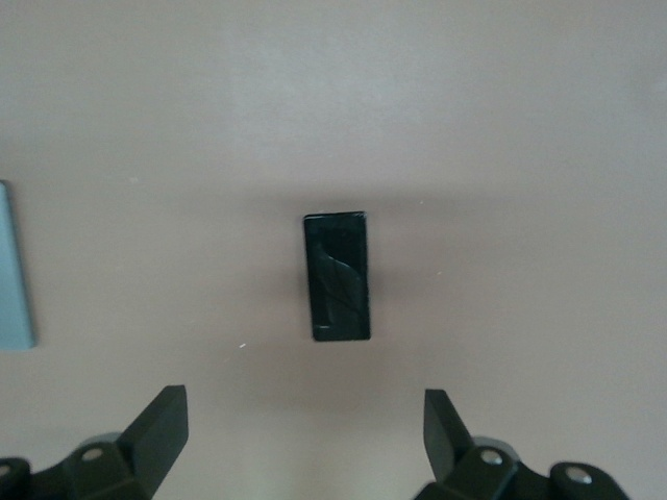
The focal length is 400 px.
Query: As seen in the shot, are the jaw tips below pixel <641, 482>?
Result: no
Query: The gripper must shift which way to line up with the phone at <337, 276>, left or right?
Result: right
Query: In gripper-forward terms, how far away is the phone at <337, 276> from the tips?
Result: 30.5 cm
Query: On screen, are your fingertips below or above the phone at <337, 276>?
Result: below
